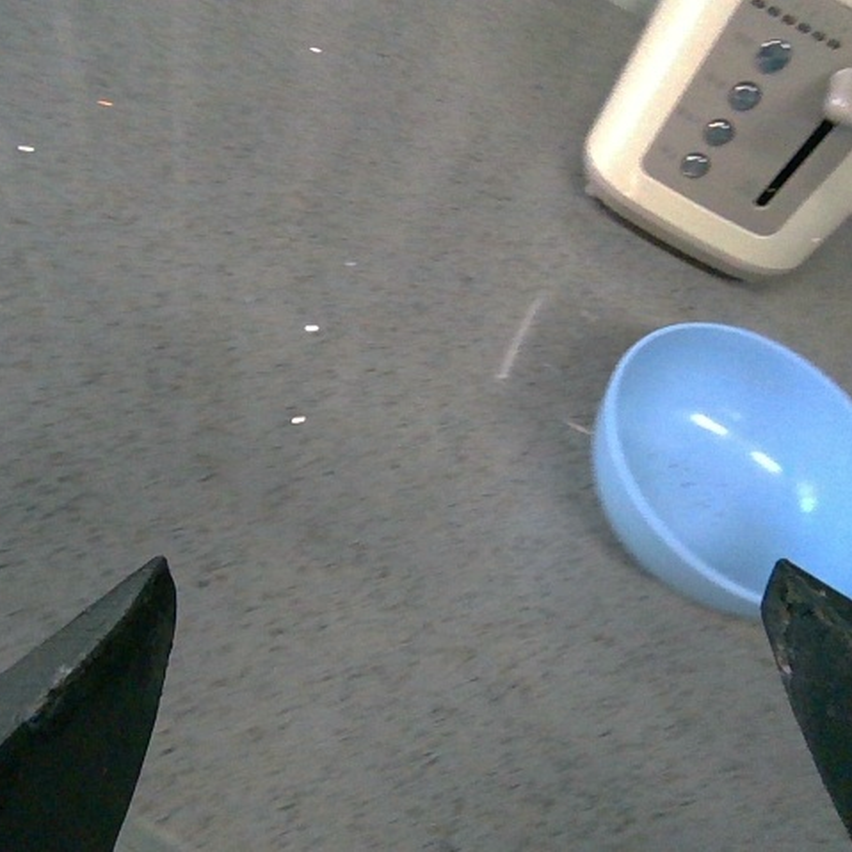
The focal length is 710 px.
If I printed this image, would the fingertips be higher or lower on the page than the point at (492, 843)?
higher
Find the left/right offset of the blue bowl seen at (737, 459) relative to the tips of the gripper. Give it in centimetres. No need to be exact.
right by 16 centimetres
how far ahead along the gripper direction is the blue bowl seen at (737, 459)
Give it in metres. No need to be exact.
0.22 metres
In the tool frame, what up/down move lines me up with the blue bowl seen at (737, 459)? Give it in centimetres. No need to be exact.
down by 12 centimetres
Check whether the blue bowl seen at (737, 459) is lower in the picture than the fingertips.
no
